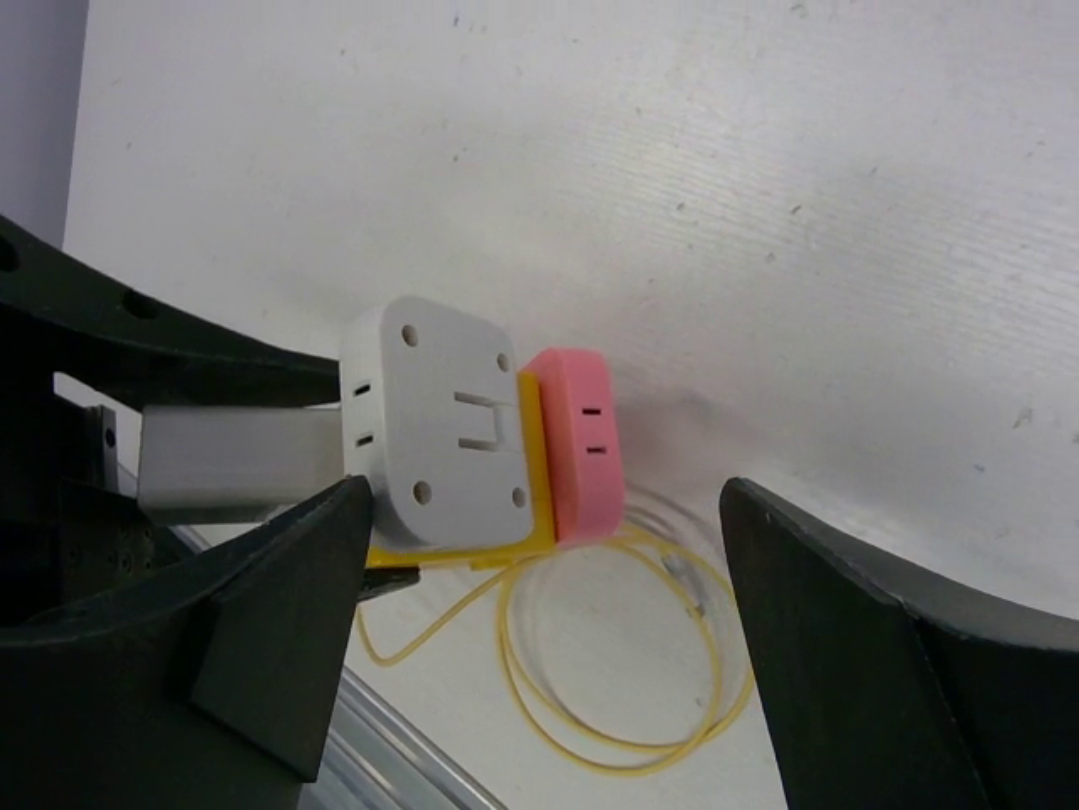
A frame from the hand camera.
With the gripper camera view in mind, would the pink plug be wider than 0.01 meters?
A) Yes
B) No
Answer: A
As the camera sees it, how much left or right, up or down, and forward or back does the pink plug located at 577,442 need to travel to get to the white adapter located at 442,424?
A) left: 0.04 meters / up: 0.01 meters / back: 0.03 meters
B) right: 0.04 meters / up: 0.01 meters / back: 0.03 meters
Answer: A
